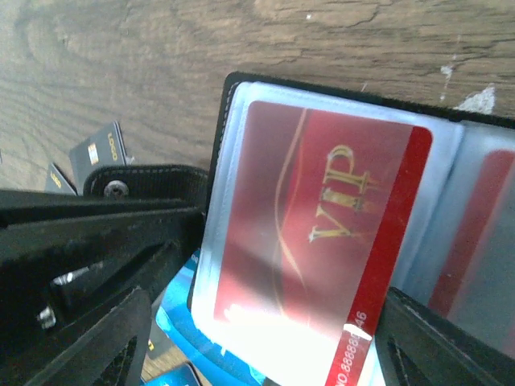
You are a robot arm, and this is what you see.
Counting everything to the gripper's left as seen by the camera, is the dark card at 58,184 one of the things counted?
yes
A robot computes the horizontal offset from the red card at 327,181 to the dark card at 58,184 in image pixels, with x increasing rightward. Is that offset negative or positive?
negative
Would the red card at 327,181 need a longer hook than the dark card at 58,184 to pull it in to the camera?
no
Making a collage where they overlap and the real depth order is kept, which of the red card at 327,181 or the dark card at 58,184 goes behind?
the dark card
